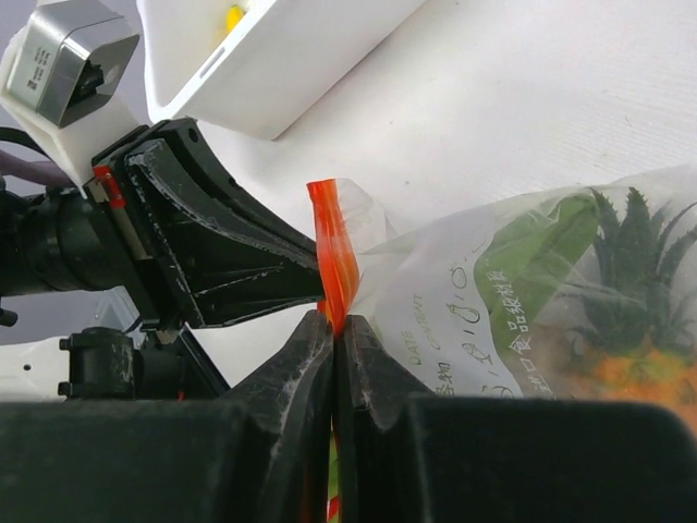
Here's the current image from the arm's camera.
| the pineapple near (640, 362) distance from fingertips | 0.24 m |
